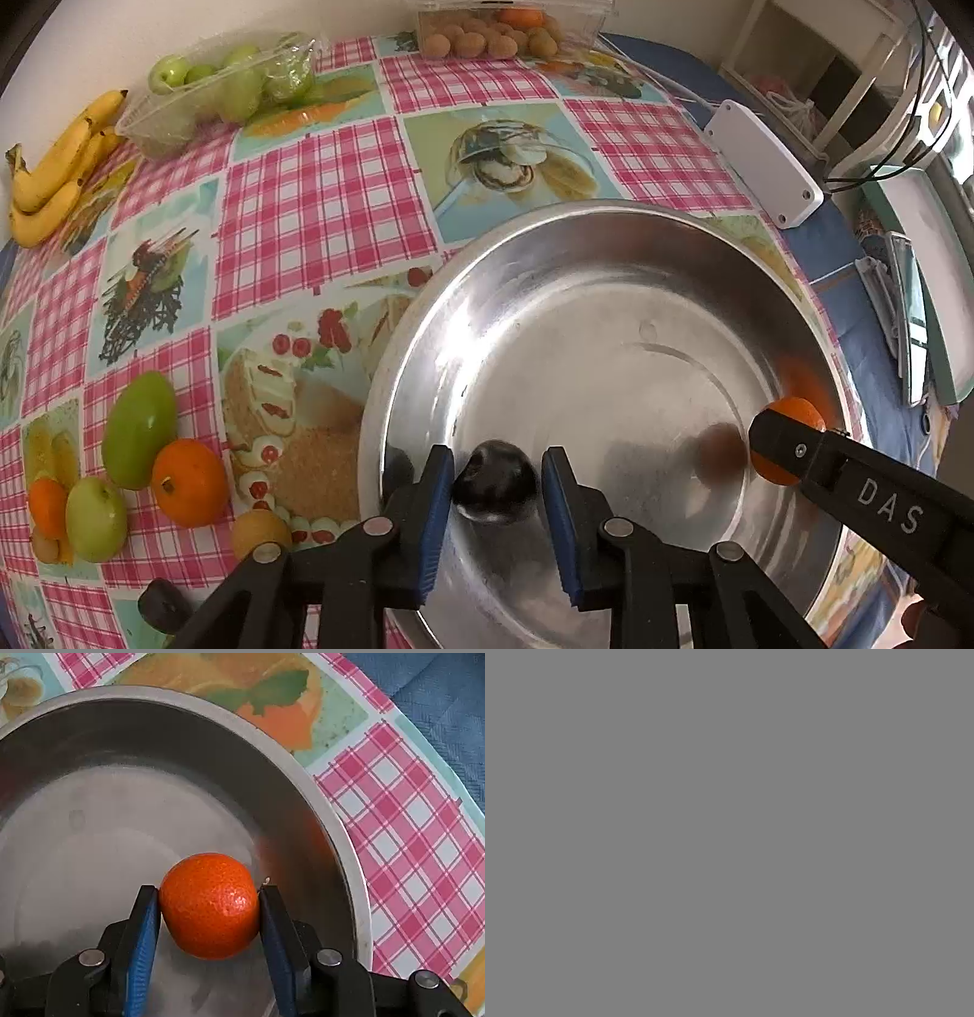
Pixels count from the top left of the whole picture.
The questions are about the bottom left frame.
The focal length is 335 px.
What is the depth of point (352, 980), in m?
0.066
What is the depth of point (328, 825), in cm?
11.6
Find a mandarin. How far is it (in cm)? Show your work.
Location: (210, 904)
Edge pixels: (164, 922), (256, 891)
Size in pixels = √((256 - 164)² + (922 - 891)²) = 97 px
Real size ≈ 3.4 cm
Distance from the camera = focal length · real size / size in pixels = 335 · 3.4 / 97 = 11.7 cm
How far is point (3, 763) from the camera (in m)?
0.156
